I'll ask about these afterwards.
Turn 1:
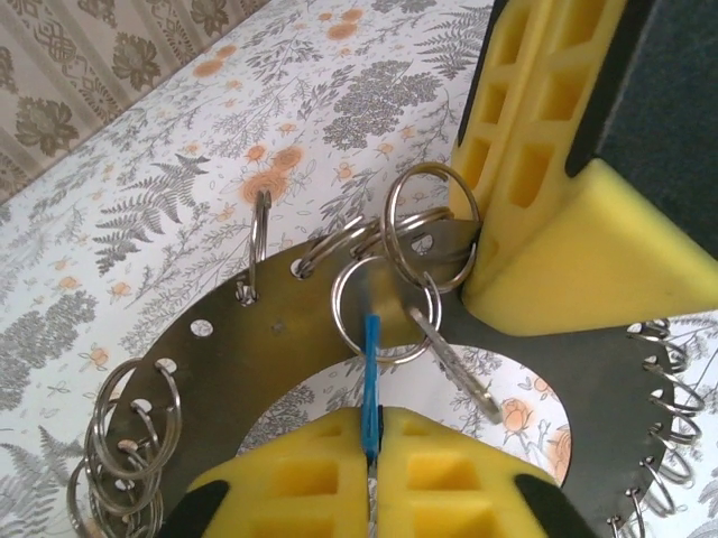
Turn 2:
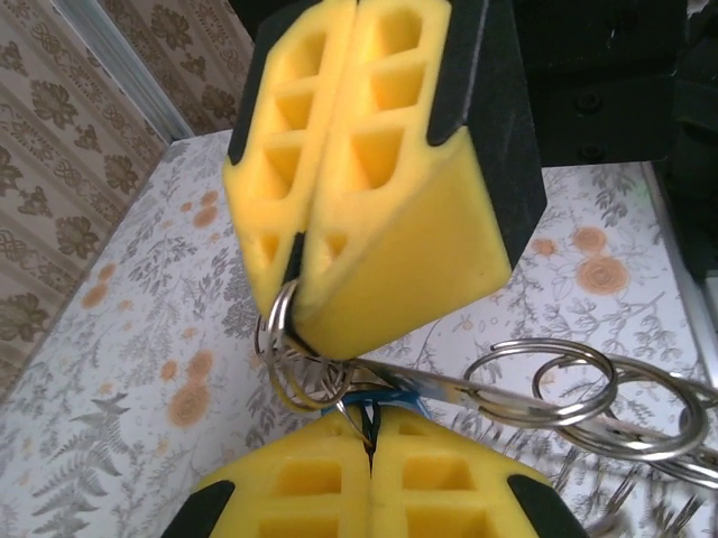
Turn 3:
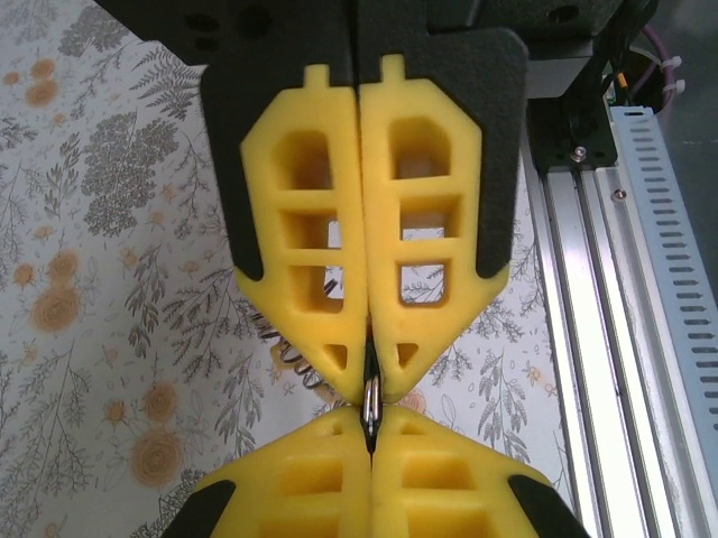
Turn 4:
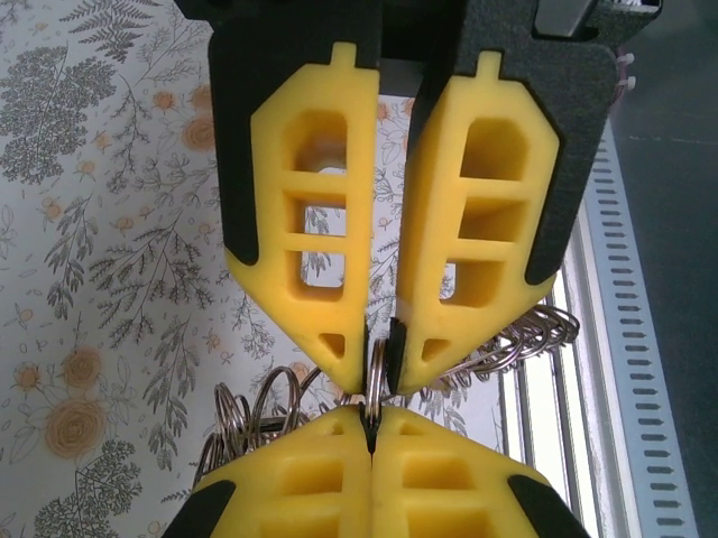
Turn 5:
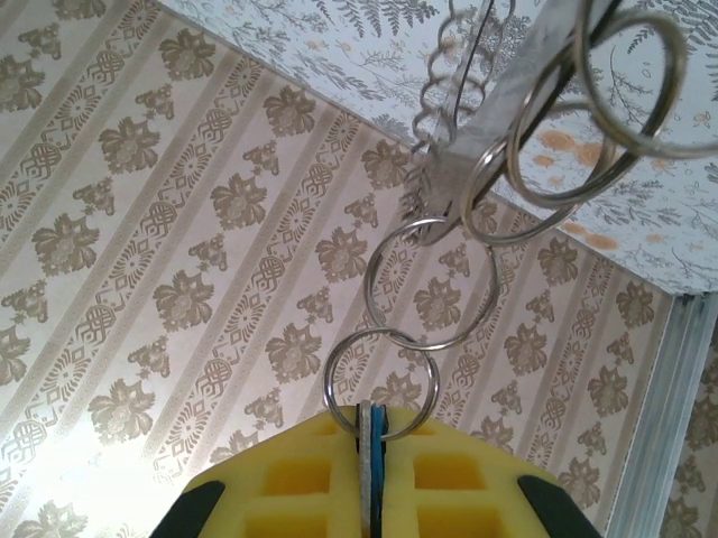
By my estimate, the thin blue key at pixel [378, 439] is three inches from the camera.
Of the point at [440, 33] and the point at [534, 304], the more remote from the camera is the point at [534, 304].
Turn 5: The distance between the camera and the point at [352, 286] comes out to twenty-two inches.
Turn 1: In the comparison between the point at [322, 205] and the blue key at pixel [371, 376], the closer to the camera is the blue key at pixel [371, 376].
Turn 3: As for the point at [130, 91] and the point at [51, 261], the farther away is the point at [130, 91].
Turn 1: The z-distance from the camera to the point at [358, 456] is three inches.
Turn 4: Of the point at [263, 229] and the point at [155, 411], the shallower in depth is the point at [263, 229].
